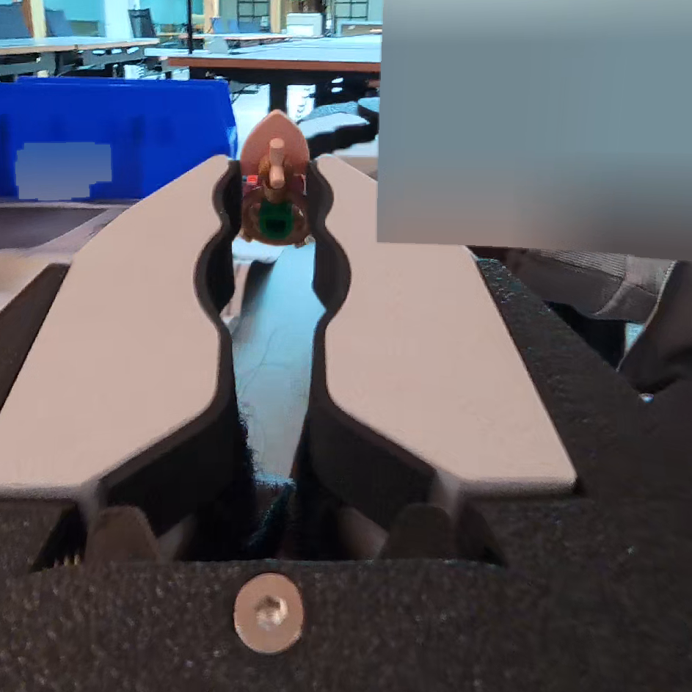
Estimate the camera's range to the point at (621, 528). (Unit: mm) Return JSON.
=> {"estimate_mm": 69}
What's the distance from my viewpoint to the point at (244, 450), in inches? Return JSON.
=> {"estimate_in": 9.2}
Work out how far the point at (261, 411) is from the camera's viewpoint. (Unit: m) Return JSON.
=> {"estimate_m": 0.263}
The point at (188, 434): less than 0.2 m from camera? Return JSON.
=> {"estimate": true}
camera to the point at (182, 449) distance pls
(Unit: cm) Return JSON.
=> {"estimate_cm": 7.1}
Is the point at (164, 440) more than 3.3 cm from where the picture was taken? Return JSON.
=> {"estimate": true}
